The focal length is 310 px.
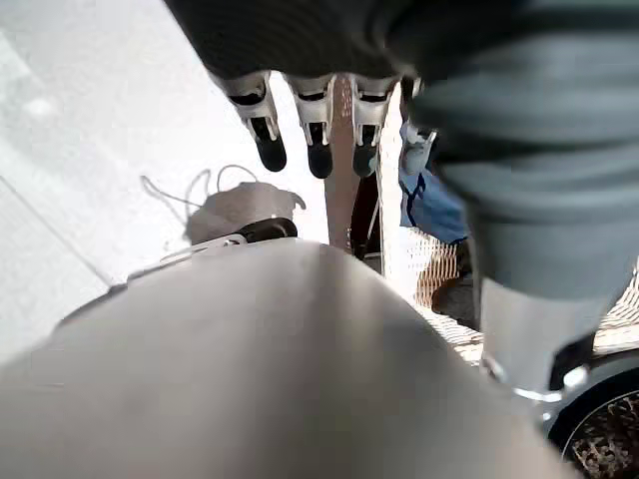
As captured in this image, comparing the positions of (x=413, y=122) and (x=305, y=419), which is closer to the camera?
(x=413, y=122)

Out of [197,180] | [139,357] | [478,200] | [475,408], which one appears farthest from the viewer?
[197,180]

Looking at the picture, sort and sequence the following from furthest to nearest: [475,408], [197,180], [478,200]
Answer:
[197,180] > [475,408] > [478,200]

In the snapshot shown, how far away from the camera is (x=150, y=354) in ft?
0.442

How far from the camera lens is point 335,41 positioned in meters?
0.067

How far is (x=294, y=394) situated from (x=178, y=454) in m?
0.036

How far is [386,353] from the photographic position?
0.113 meters

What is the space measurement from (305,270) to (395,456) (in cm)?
11.8

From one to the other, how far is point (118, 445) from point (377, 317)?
0.100 m

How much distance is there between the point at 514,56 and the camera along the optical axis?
0.045 m

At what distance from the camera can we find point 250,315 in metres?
0.149

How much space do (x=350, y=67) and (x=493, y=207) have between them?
45mm

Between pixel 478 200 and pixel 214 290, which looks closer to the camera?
pixel 478 200

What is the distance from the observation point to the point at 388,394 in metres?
0.097

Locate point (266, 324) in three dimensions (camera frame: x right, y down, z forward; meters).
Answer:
(-0.027, 0.030, 0.140)

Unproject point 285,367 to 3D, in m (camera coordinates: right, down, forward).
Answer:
(-0.015, 0.040, 0.113)

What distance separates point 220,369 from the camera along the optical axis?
118 millimetres

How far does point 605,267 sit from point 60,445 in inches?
6.21

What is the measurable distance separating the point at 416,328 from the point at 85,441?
0.397 feet

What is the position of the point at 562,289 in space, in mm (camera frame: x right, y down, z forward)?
(48, 7, 64)

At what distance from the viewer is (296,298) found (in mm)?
156

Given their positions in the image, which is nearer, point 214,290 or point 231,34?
point 231,34

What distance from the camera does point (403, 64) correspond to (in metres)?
0.058
